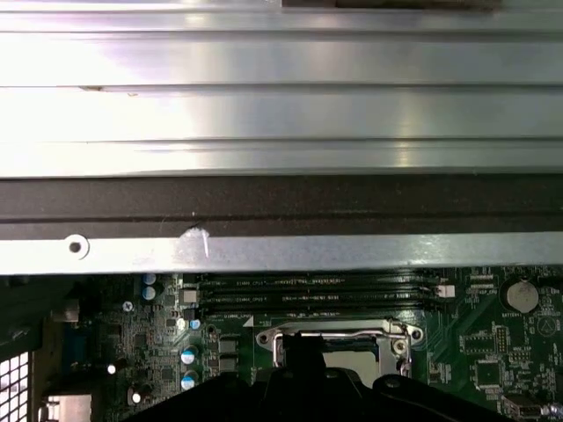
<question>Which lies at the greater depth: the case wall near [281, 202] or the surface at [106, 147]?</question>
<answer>the surface at [106, 147]</answer>
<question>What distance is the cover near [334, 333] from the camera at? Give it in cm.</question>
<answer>21.1 centimetres</answer>
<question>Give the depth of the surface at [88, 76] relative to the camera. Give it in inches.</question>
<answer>9.6 inches</answer>
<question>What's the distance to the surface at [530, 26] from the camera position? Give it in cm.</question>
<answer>24.8 centimetres</answer>
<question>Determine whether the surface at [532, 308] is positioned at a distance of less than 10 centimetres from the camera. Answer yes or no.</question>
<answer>no</answer>
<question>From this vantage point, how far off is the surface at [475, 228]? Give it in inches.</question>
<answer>2.7 inches</answer>
